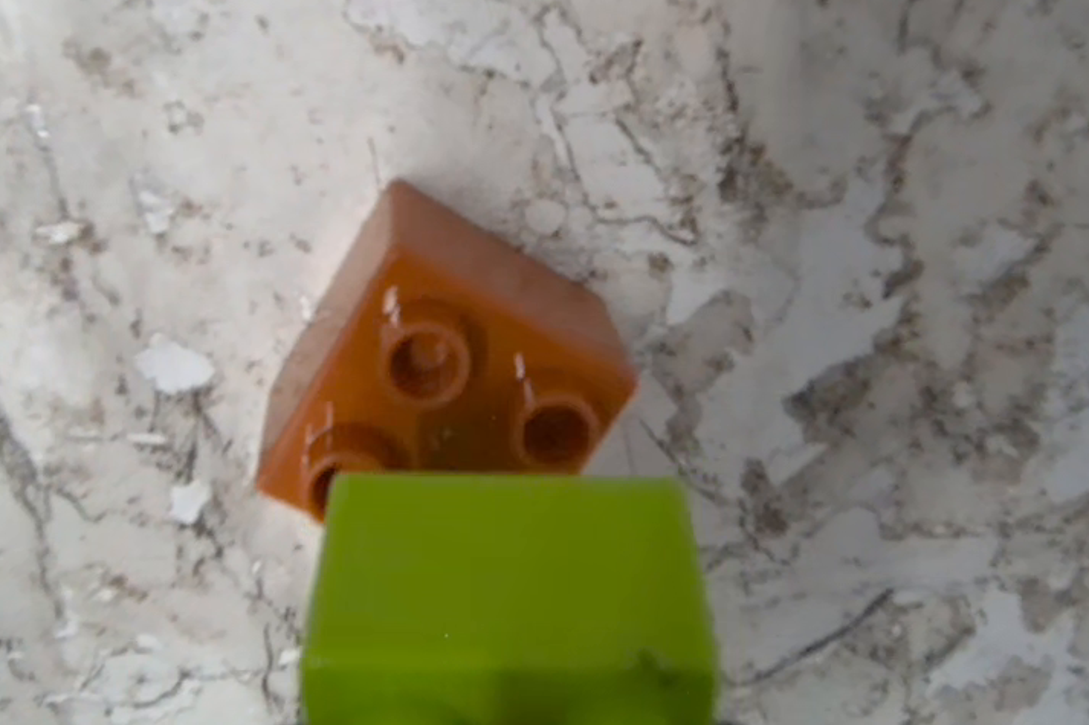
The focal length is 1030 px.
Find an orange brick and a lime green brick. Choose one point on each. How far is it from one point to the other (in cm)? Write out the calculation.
Orange brick: pixel (455, 367), depth ≈ 10.6 cm
Lime green brick: pixel (506, 672), depth ≈ 7.1 cm
Gap across the image ≈ 1.5 cm
Depth gap = 10.6 − 7.1 = 3.5 cm
Distance = √(gap across the image² + depth gap²) = √(1.5² + 3.5²) = 3.8 cm
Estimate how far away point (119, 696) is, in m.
0.145
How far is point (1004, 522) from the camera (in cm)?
15.0
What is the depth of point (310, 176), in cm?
12.1
